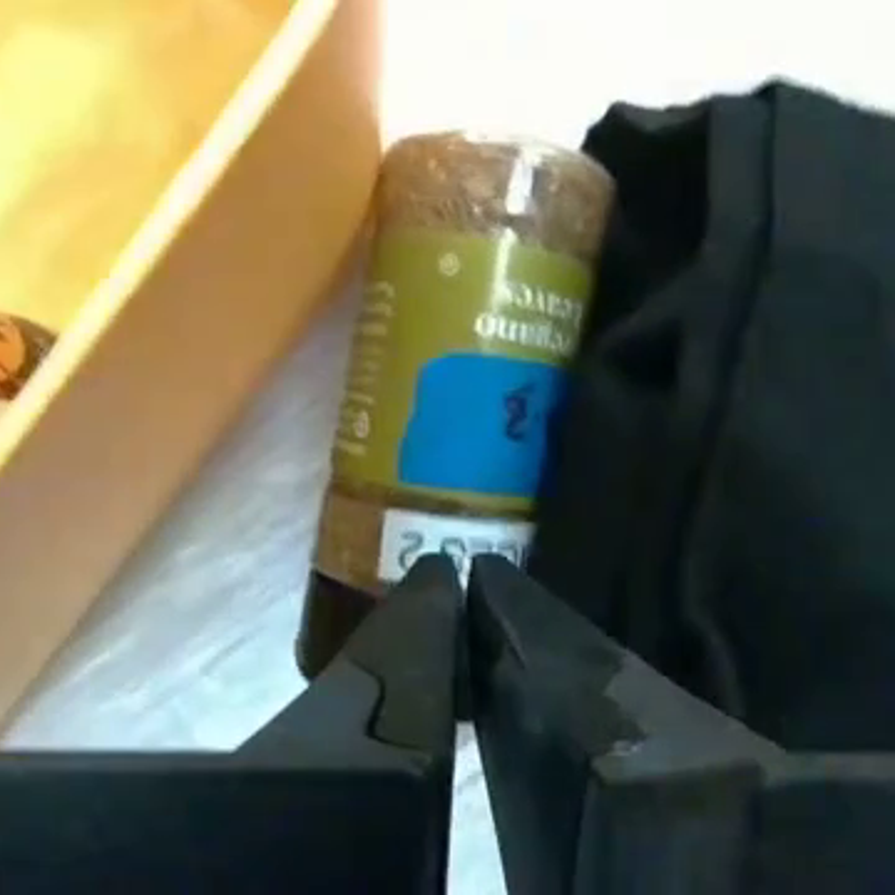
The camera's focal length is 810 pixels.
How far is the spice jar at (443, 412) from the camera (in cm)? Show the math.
Real span: about 3.8 cm
Opposite edges: (343, 395), (544, 430)
Apparent span = sqrt((544 - 343)^2 + (430 - 395)^2) = 204 px
Depth = focal length * real span / apparent span = 810 * 3.8 / 204 = 15.1 cm
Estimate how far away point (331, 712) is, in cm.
6.3
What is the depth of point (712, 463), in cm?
12.0
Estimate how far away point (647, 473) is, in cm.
12.7
